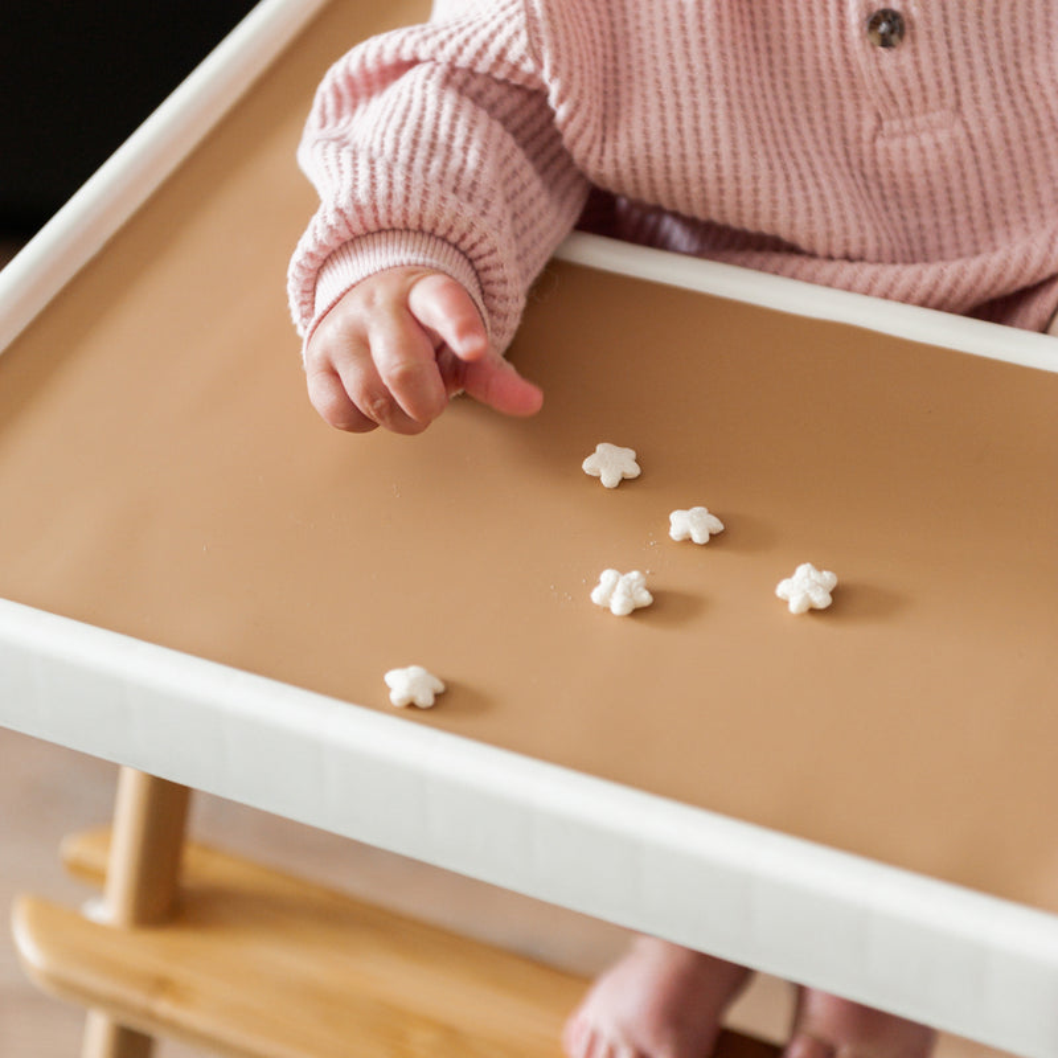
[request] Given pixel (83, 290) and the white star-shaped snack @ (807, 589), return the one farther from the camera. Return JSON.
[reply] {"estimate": "pixel (83, 290)"}
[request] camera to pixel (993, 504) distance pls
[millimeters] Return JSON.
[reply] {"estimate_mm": 687}
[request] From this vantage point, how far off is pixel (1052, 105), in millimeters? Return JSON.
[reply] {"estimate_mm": 812}
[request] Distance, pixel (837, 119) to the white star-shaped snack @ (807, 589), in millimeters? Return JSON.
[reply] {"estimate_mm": 241}
